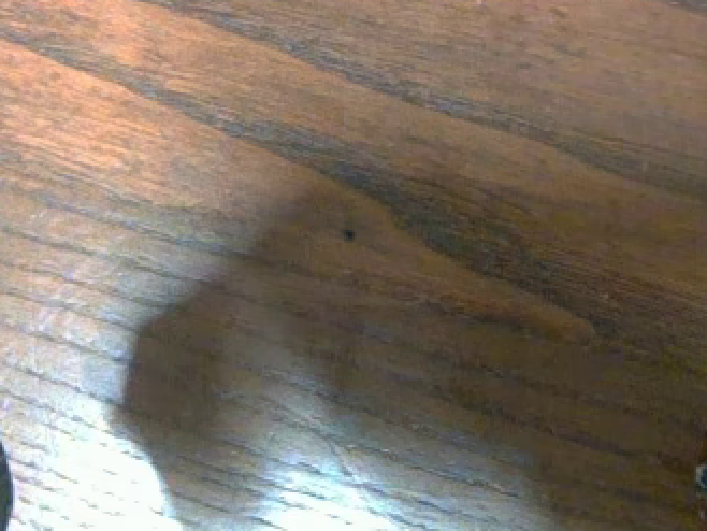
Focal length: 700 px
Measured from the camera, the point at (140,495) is 11.6 centimeters away.
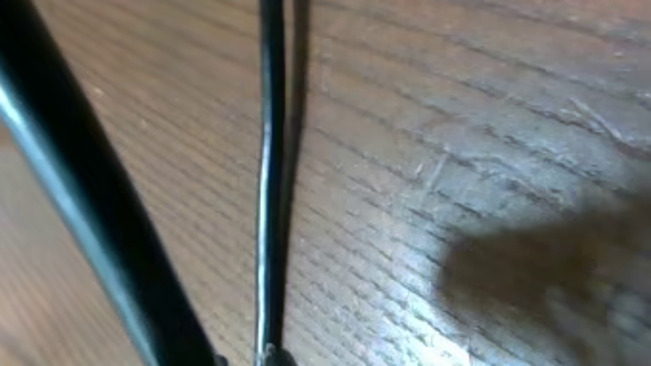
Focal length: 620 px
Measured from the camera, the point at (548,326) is 9.4 centimeters away.
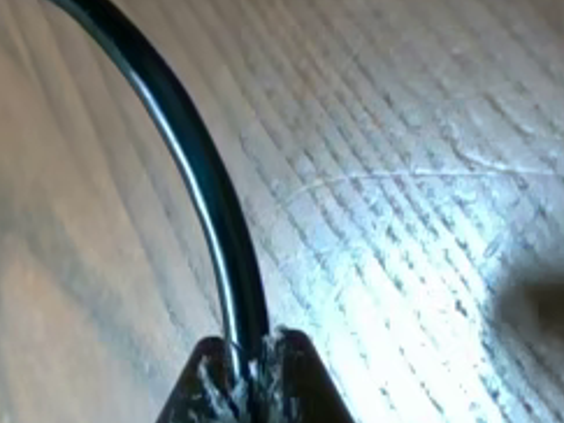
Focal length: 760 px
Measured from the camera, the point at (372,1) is 12.6 centimeters away.
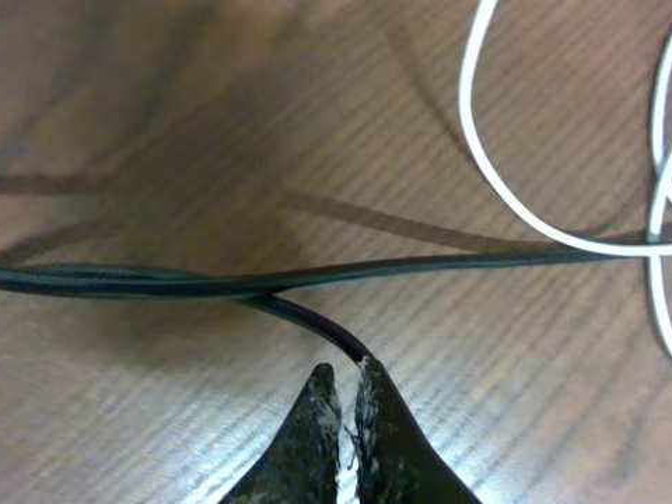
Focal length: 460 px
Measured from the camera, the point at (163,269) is 13.0 centimeters away.
